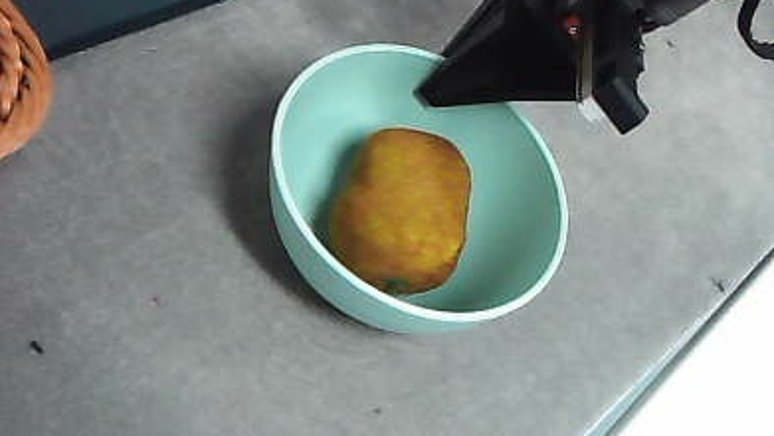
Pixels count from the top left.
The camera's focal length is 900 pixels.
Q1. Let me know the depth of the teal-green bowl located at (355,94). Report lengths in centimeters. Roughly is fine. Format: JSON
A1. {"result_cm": 37}

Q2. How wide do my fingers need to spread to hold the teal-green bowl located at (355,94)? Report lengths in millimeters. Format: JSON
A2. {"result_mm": 117}

